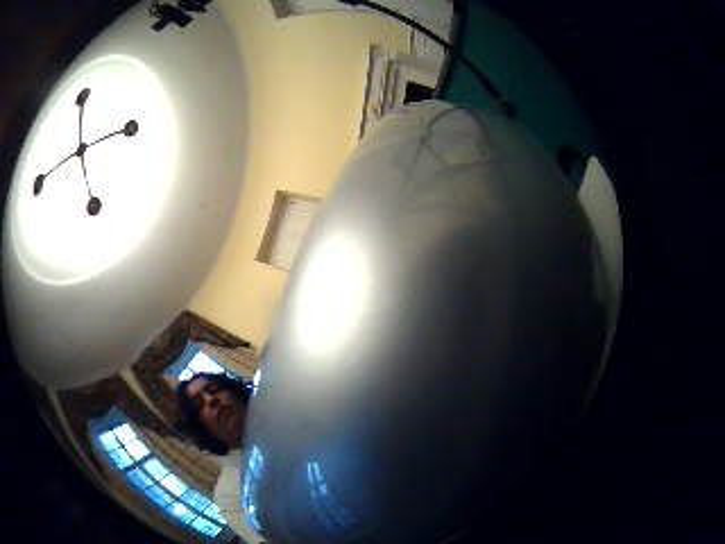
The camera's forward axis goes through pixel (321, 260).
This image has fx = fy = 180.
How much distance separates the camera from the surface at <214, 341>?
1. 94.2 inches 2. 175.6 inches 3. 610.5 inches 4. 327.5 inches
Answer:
1
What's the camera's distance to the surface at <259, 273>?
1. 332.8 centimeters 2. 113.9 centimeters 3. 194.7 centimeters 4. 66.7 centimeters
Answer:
1
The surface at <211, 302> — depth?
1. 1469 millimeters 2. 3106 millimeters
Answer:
2
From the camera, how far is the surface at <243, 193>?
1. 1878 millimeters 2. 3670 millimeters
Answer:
2
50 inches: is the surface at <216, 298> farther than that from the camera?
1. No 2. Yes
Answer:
2
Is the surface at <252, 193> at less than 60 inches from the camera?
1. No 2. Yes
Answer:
1
